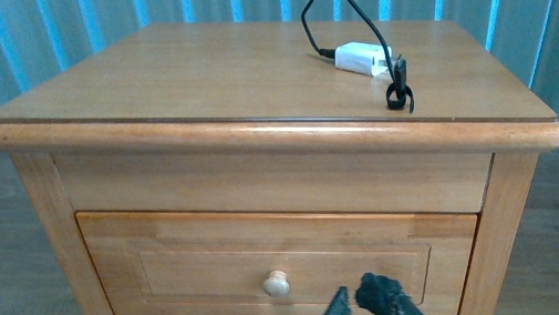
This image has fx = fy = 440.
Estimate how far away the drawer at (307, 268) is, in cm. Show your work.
Actual span: about 37.5 cm
Edges: (95, 267), (465, 269)
Span in the image = sqrt((465 - 95)^2 + (269 - 267)^2) = 370 px
Depth = focal length * actual span / span in the image = 440 * 37.5 / 370 = 44.6 cm
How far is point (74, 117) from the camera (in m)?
0.37
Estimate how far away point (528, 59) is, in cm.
140.8
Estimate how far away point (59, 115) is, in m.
0.37
